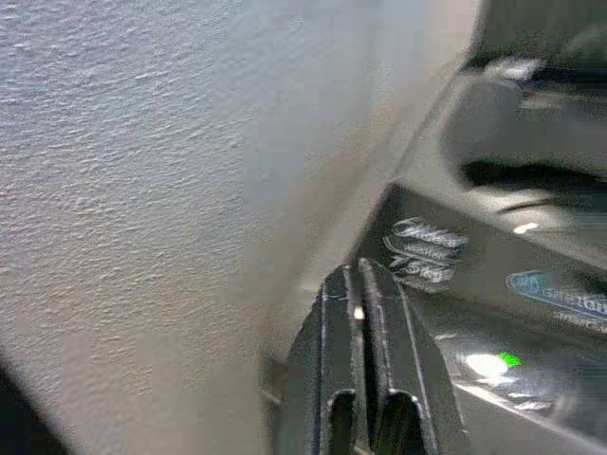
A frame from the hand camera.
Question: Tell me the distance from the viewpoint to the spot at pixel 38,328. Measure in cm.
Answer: Roughly 23.0 cm from the viewpoint.

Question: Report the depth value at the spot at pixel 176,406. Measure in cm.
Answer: I'd say 34.7 cm.

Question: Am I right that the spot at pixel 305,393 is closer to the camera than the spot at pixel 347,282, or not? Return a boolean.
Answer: true

